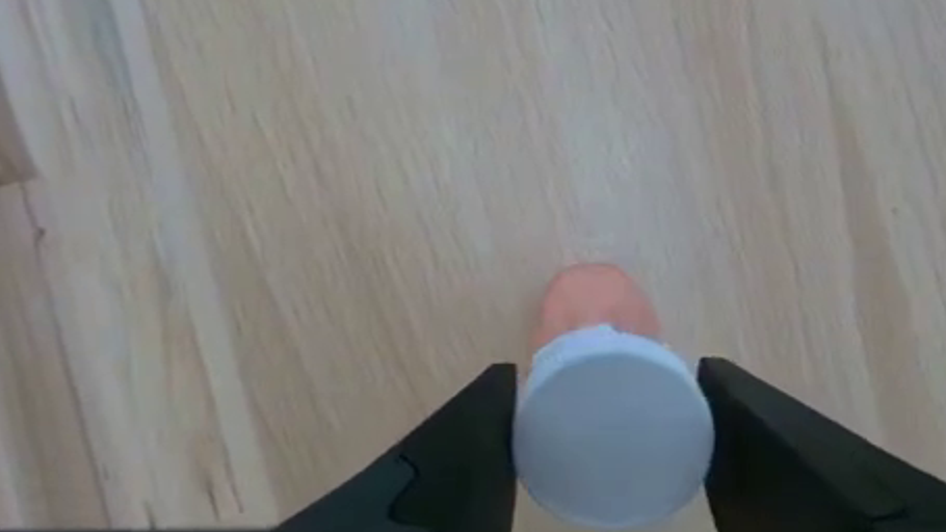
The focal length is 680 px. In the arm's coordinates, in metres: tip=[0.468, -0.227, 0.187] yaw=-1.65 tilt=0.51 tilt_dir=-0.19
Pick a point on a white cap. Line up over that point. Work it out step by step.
White cap: pixel (612, 418)
Spot straight below the gripper: (606, 391)
Offset right in the picture: about -0.003 m
Offset up in the picture: about -0.003 m
Picture right, in the arm's axes = (cos(yaw), sin(yaw)) = (cos(-1.65), sin(-1.65)) = (-0.079, -0.997)
Picture up, in the arm's axes = (-sin(yaw), cos(yaw)) = (0.997, -0.079)
Move = offset right * picture right + offset up * picture up = -0.003 * (-0.079, -0.997) + (-0.003) * (0.997, -0.079) = (-0.003, 0.003) m
New position = tip + move = (0.468, -0.227) + (-0.003, 0.003) = (0.465, -0.224) m
Length of the move = sqrt((-0.003)^2 + 0.003^2) = 0.004 m
Already lined up (within 0.02 m)? 0.004 < 0.02, so yes
